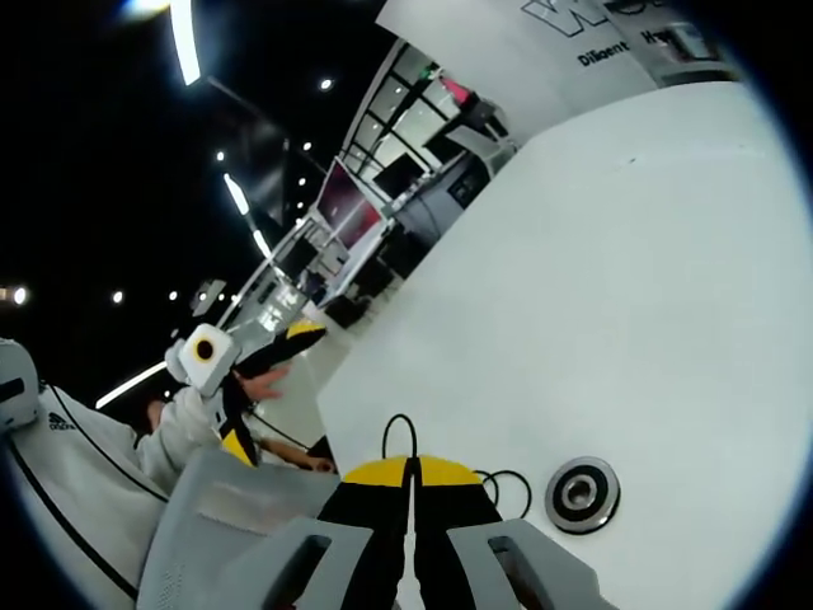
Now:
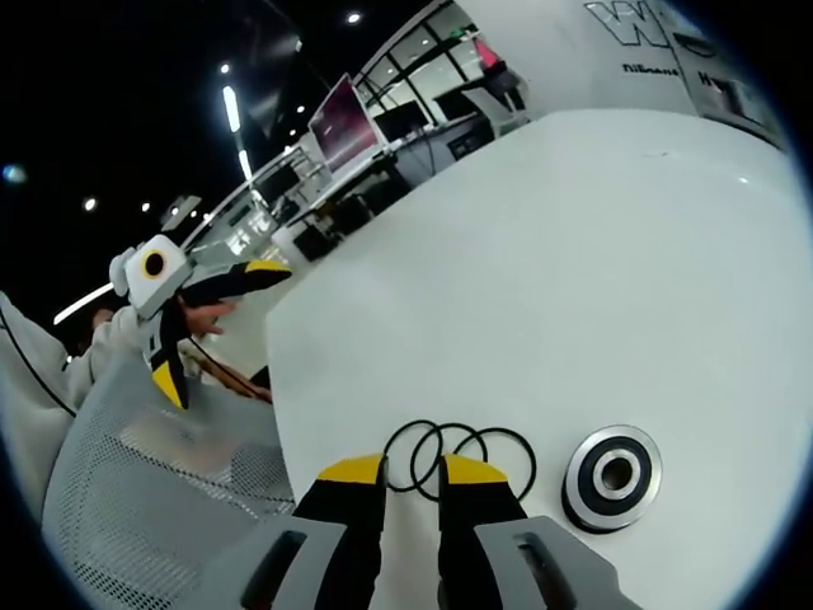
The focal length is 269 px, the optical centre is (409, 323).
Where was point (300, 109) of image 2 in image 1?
[302, 182]
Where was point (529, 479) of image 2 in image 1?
[526, 505]
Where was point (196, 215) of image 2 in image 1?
[224, 298]
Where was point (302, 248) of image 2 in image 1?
[334, 316]
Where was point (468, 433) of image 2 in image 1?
[484, 477]
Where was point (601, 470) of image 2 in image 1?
[568, 490]
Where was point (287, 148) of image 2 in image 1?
[299, 220]
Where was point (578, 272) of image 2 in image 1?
[561, 329]
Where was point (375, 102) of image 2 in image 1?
[370, 160]
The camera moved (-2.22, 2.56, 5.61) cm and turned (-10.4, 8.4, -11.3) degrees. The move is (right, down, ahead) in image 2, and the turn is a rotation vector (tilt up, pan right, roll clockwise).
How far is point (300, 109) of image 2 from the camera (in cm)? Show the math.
In image 1: (302, 182)
Lens distortion: too large to triangulate
Depth by eye: about 327.0 cm
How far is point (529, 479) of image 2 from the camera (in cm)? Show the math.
In image 1: (526, 505)
Lens distortion: too large to triangulate
Depth by eye: about 9.8 cm
